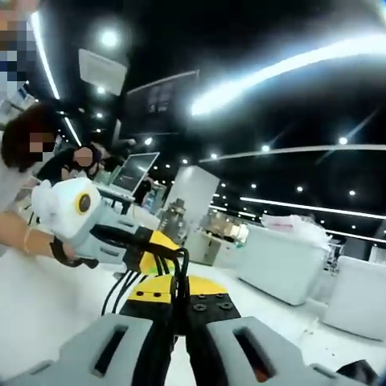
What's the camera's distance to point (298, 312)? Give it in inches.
It's 16.7 in away.
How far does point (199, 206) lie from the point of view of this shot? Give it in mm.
About 5202 mm.
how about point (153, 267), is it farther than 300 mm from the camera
no
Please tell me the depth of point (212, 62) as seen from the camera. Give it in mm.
Depth: 1800 mm.
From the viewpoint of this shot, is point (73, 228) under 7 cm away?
no
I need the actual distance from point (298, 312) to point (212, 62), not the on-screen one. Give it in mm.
2611 mm
